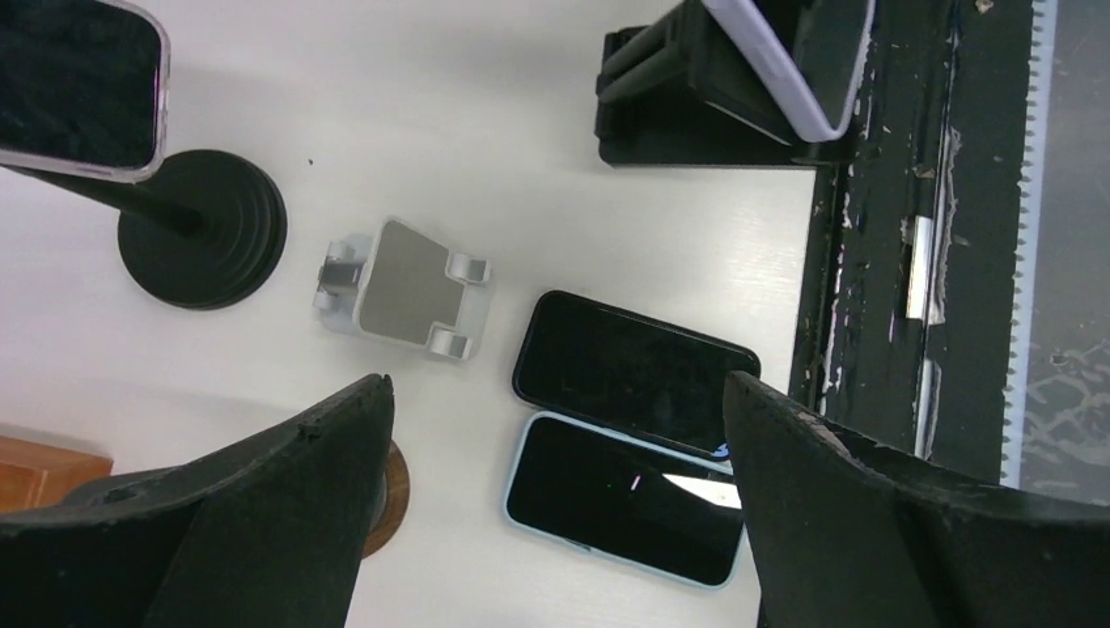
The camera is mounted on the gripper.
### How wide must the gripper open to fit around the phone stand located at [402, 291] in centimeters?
About 6.1 cm.

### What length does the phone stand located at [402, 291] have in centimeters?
Roughly 10.7 cm.

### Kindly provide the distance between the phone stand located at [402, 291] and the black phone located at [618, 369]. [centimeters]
Best guess: 14.2 cm.

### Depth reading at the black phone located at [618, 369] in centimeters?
I'd say 36.2 cm.

